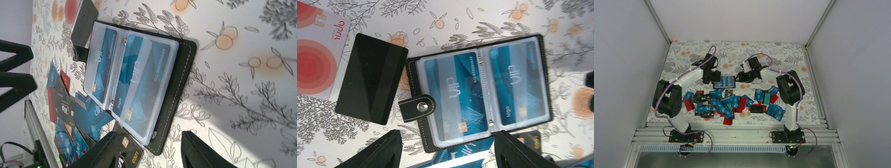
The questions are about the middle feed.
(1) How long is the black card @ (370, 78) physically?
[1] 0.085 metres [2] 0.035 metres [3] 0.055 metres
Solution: [1] 0.085 metres
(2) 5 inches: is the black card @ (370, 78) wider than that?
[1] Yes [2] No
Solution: [2] No
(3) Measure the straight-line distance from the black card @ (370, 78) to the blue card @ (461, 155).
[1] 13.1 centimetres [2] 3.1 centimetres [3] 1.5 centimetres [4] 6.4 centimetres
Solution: [1] 13.1 centimetres
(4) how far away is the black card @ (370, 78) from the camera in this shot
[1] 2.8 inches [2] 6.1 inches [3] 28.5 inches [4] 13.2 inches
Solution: [2] 6.1 inches
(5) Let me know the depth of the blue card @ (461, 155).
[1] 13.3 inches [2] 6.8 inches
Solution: [2] 6.8 inches
